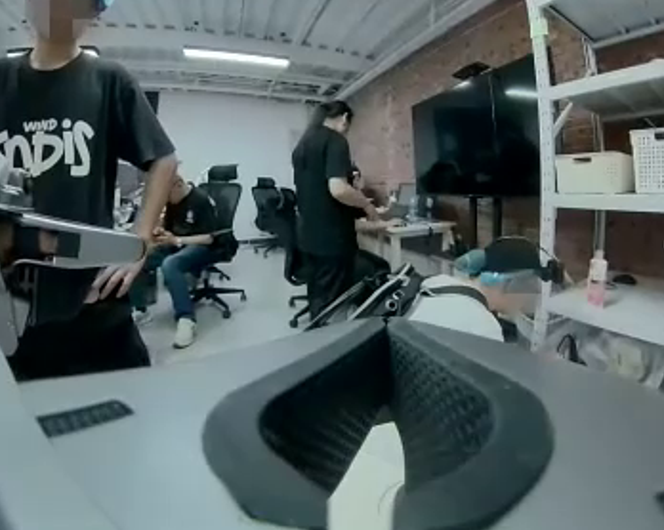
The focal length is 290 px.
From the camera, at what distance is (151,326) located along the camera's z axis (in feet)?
7.482

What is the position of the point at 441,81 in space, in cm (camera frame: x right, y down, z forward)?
(95.4, -163.7, 210.4)

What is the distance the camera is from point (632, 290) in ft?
2.827

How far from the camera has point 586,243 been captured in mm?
1260

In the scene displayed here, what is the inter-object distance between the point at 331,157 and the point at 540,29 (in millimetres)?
1117

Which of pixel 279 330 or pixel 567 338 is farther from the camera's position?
pixel 279 330

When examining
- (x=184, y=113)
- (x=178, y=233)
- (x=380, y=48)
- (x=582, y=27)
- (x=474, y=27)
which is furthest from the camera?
(x=184, y=113)

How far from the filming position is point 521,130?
1092 millimetres

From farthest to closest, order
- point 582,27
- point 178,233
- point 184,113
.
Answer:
point 184,113, point 178,233, point 582,27

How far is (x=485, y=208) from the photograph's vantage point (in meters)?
1.846

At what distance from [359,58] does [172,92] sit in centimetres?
325.4

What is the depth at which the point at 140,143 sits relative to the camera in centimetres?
61.7

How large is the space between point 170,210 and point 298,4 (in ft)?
7.701

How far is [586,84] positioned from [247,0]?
308.1 cm

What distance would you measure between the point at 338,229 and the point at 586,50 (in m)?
1.706

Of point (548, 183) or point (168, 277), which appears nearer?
point (548, 183)

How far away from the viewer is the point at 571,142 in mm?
1185

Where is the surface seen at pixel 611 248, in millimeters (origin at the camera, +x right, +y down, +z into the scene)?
(1460, 3, 1114)

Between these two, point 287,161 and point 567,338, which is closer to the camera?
point 567,338

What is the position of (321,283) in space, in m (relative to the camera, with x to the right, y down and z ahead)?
(-0.058, 0.100, 1.627)

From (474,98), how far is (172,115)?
490.9 centimetres

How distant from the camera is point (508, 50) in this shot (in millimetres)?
1389

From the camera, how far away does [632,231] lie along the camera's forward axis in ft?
3.235
